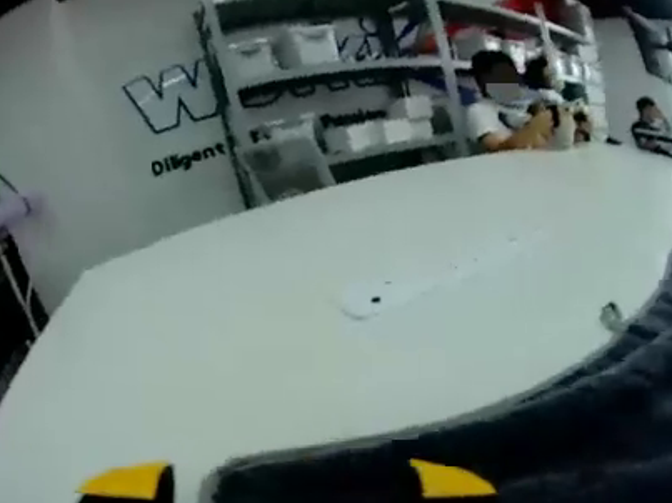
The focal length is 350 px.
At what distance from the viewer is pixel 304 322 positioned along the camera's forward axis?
1.106ft

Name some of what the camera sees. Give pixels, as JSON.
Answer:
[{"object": "towel", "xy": [562, 473]}]

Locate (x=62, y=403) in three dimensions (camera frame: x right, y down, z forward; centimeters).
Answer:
(-29.0, 15.1, 26.0)

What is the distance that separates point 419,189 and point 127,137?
2057 millimetres

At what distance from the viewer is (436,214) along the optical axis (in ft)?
1.872

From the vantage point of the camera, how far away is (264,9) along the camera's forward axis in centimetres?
186.2

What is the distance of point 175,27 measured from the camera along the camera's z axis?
1.884 m

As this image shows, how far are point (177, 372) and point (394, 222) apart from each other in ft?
1.309

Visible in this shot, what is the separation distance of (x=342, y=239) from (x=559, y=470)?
1.426 feet

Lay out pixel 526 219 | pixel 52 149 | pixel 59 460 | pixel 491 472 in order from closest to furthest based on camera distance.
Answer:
pixel 491 472 → pixel 59 460 → pixel 526 219 → pixel 52 149

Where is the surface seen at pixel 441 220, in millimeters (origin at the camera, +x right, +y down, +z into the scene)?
(165, -52, 535)

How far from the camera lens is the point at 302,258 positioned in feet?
1.601

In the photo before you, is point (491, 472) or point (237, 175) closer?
point (491, 472)

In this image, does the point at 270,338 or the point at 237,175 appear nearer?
the point at 270,338

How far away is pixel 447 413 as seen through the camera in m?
0.202

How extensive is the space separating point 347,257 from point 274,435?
0.933 feet

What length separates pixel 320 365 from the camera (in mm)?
270

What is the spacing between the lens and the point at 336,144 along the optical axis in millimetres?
2265
